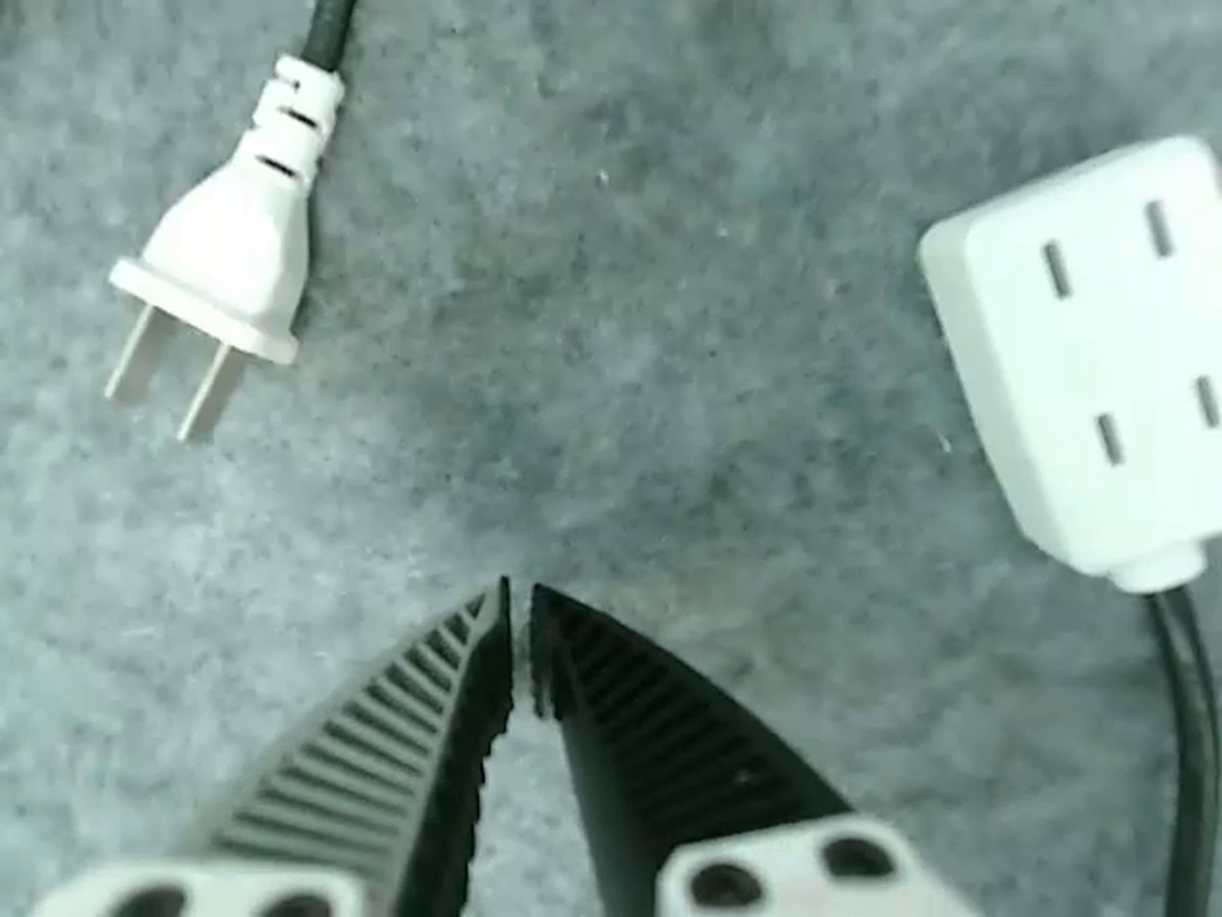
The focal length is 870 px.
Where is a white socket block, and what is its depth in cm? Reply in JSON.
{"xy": [1098, 402], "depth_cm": 9.7}
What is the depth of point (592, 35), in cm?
10.3
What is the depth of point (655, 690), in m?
0.10
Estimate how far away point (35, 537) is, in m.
0.12
